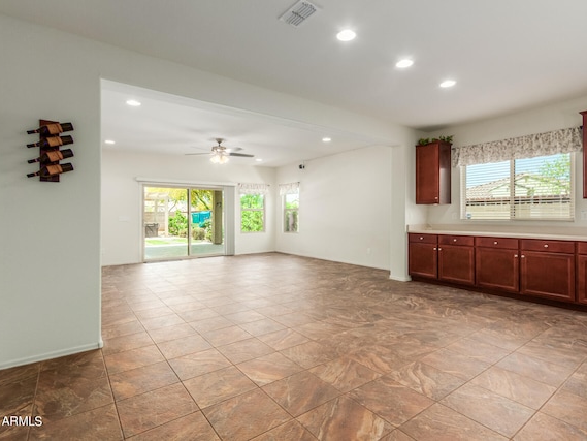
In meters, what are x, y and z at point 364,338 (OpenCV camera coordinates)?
(0.68, 1.12, 3.02)

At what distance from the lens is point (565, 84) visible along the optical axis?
3636 mm

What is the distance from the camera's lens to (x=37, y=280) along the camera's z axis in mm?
2587

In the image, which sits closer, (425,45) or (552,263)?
(425,45)

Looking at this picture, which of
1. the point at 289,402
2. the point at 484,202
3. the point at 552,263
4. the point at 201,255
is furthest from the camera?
the point at 201,255

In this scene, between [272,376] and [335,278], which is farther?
[335,278]

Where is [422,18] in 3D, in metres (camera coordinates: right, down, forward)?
(1.01, -1.58, 2.46)

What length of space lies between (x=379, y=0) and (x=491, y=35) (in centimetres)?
115

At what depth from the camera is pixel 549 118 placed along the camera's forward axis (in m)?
4.35

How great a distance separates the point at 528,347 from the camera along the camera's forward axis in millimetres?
2773

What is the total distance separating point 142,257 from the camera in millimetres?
7955

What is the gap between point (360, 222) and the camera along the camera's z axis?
736 cm

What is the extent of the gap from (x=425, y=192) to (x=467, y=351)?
10.9 ft

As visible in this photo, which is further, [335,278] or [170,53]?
[335,278]

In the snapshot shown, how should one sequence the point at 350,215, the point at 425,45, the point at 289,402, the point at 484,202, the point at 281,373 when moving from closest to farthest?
the point at 289,402, the point at 281,373, the point at 425,45, the point at 484,202, the point at 350,215

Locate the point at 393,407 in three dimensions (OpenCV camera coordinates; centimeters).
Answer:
(61, 114, 193)

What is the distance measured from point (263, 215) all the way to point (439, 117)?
6242 mm

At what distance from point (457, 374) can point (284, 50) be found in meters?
3.09

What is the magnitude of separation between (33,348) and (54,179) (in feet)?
4.46

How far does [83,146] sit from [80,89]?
484mm

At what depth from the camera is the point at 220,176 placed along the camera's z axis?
358 inches

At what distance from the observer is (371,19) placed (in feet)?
8.15

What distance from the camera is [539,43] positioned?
2794mm
